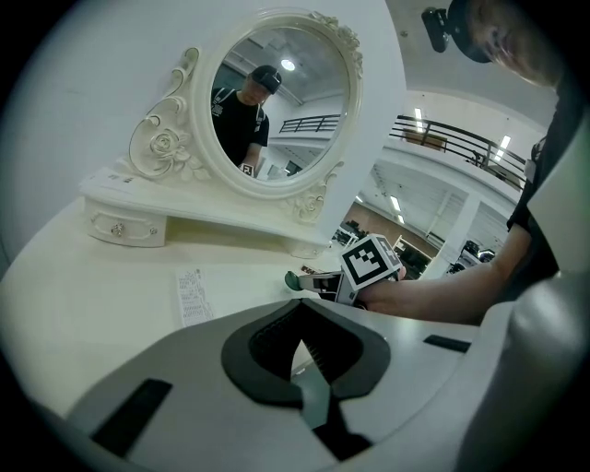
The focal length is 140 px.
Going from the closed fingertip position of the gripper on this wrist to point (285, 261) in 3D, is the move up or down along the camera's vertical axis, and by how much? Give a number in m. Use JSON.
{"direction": "down", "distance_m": 0.038}

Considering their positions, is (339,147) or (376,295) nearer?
(376,295)

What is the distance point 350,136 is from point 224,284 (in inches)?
26.18

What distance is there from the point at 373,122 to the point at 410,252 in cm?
514.1

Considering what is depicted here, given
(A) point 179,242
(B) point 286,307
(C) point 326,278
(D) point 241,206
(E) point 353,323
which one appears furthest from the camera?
(D) point 241,206

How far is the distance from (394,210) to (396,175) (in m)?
1.742

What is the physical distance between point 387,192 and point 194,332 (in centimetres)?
492.0

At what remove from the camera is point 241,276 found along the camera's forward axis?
292 millimetres

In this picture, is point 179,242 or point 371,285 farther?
point 179,242

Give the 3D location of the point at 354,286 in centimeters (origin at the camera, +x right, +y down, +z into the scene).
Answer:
(8.6, 7.7, 18.9)

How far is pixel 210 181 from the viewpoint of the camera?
32.3 centimetres

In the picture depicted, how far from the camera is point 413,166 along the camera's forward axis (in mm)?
1932

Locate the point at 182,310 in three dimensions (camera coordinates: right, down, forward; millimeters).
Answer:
(-159, 107, 148)

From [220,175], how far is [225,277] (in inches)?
9.99

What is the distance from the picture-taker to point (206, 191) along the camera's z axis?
330mm

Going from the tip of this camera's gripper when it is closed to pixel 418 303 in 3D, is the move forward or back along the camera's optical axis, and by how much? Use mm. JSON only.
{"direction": "forward", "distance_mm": 43}

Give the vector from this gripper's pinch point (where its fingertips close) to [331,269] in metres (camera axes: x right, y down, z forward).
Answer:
(0.141, 0.099, 0.458)

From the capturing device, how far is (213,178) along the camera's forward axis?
32.3 centimetres

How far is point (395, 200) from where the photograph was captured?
3.773 meters

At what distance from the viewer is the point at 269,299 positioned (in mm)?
273

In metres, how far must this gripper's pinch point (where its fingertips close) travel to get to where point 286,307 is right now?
0.023

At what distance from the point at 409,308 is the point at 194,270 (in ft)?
1.188

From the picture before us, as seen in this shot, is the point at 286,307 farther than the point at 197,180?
No

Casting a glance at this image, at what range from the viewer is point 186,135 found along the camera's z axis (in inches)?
9.08

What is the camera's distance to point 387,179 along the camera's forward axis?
10.892 ft

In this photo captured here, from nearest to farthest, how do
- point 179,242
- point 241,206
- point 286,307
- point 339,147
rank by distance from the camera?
point 286,307, point 179,242, point 241,206, point 339,147

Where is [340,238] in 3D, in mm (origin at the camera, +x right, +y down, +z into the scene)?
(1669, 177, 5078)
